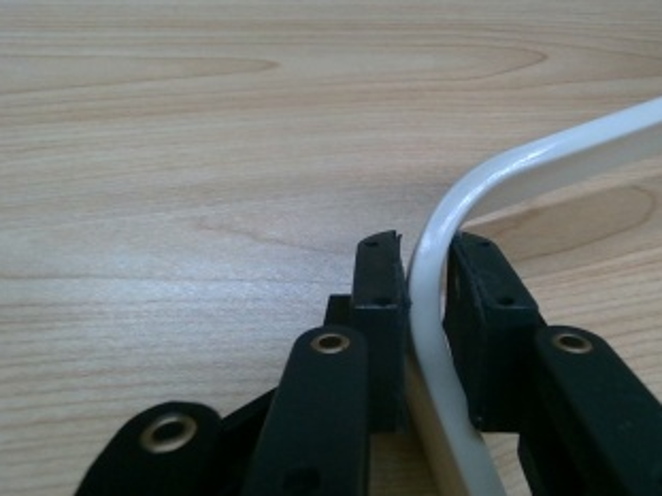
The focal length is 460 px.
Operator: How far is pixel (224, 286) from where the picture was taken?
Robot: Somewhere near 12.0 cm.
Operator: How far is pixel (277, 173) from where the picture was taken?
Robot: Somewhere near 13.6 cm.
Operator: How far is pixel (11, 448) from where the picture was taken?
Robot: Somewhere near 10.3 cm.
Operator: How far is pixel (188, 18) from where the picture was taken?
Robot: Somewhere near 16.2 cm.
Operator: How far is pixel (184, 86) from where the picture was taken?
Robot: Somewhere near 14.8 cm.
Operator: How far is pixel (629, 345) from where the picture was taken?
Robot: Somewhere near 11.7 cm.
